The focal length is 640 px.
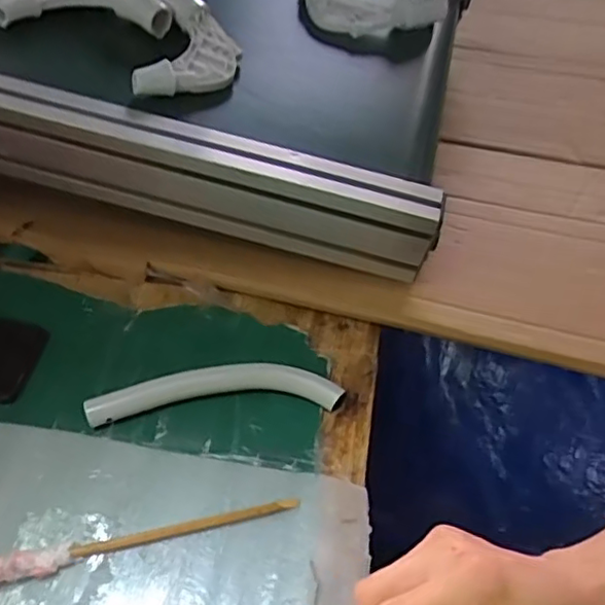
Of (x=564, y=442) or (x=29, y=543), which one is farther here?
(x=564, y=442)

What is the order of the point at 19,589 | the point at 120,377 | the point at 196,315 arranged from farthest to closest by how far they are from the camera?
the point at 196,315
the point at 120,377
the point at 19,589

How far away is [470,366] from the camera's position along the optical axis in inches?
24.31

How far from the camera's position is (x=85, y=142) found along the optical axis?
557 millimetres

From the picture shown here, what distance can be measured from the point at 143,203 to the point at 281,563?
34.4cm

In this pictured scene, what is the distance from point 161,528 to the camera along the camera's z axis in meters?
0.453

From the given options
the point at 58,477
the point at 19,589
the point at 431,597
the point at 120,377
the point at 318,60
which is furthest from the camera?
the point at 318,60

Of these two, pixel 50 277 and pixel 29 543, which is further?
pixel 50 277

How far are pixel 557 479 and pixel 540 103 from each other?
49.8cm

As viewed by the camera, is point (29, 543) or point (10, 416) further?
point (10, 416)

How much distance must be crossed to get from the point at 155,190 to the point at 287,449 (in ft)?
0.856

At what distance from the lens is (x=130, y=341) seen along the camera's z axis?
0.558 metres

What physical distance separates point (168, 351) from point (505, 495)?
0.357 metres

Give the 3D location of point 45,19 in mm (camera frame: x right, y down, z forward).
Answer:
(-257, -282, 643)

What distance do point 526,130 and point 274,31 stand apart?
0.329 meters

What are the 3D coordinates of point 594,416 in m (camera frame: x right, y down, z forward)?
(0.269, 0.106, 0.605)

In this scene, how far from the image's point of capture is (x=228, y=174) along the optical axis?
0.549m

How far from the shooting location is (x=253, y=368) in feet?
1.732

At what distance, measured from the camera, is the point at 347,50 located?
0.693m

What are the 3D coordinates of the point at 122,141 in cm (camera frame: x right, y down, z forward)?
(-15.3, -13.6, 54.5)

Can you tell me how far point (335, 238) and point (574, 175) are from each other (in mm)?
340

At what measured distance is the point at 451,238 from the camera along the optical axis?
66.7 cm

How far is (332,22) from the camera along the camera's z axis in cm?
72.7
